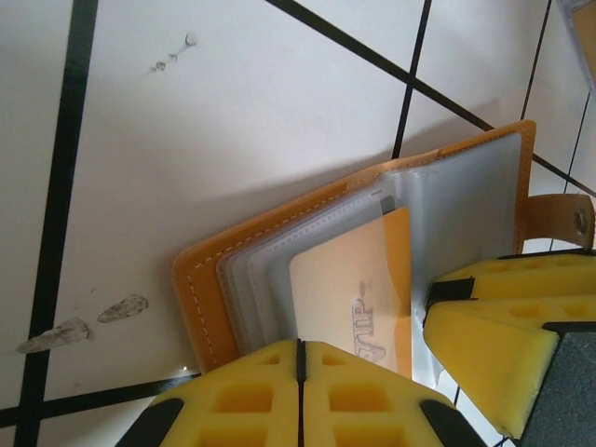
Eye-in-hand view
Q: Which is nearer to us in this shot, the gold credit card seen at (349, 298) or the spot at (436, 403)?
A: The spot at (436, 403).
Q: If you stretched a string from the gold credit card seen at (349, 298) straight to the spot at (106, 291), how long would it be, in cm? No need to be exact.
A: 7 centimetres.
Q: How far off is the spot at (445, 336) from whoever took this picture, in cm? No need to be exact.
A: 12 centimetres.
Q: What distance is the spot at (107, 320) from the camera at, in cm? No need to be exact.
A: 8 centimetres.
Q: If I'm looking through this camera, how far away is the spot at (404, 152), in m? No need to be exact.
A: 0.13 metres.
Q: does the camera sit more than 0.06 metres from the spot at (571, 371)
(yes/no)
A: Yes.
